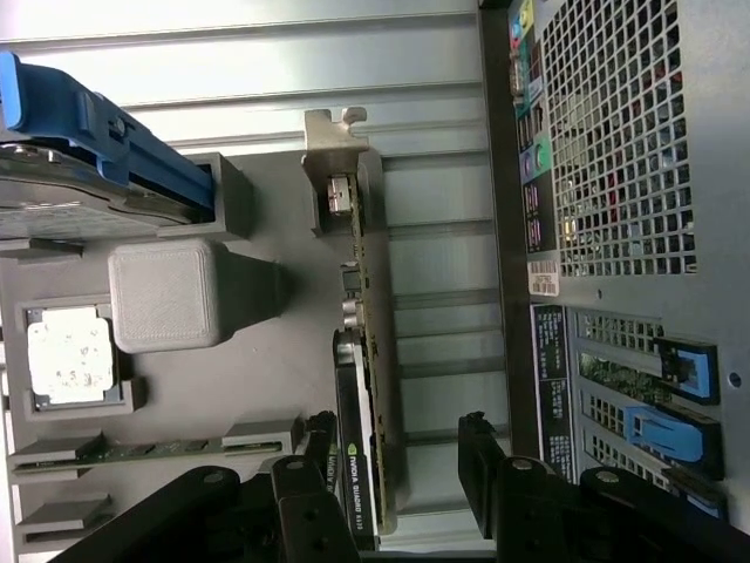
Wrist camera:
How far would I have to move to get from the silver end bracket at (339, 146) to the hard drive at (70, 189) in a straight line?
A) 8.0 cm
B) 5.4 cm
C) 3.6 cm
-> A
Width of the processor please.
A) 19.1 cm
B) 9.2 cm
C) 4.5 cm
-> C
How far is the memory stick from me, looking through this camera?
A) 25.0 cm
B) 51.5 cm
-> A
